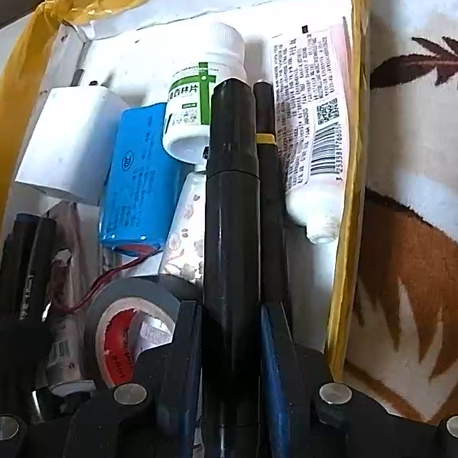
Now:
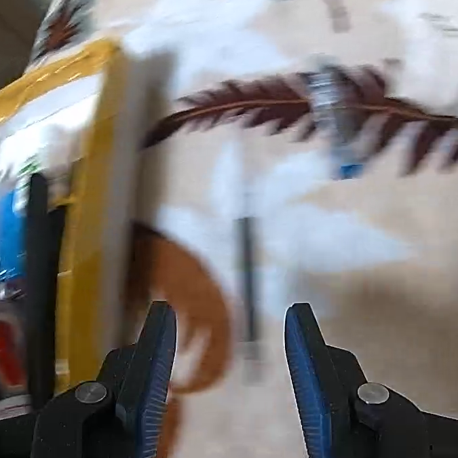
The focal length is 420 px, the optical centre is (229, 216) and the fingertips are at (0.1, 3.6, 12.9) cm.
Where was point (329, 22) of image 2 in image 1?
out of view
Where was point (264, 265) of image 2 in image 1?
out of view
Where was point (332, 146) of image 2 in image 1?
out of view
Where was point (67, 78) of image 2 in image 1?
out of view
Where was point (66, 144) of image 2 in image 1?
[250, 57]
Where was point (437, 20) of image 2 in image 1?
out of view
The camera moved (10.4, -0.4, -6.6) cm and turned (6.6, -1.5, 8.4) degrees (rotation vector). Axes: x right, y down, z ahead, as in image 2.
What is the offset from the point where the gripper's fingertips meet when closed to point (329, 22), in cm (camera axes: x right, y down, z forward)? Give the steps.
In image 1: out of view, so can't triangulate
Depth by eye ≈ 20.2 cm
Right of the camera ≈ 5.4 cm
Down from the camera ≈ -10.4 cm
From the fingertips = (right, down, depth) - fingertips = (5.4, -10.4, 20.2) - (0.1, 3.6, 12.9) = (5.3, -14.0, 7.3) cm
Is that point where the fingertips would close? no
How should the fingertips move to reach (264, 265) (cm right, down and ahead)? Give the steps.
In image 1: out of view, so can't triangulate
Depth by eye ≈ 17.9 cm
Right of the camera = (x - centre x) · depth / focal length = (264 - 229) · 17.9 / 420 = 1.5 cm
Down from the camera = (y - centre y) · depth / focal length = (265 - 216) · 17.9 / 420 = 2.1 cm
From the fingertips = (right, down, depth) - fingertips = (1.5, 2.1, 17.9) - (0.1, 3.6, 12.9) = (1.4, -1.5, 5.0) cm
Is that point where the fingertips would close? no
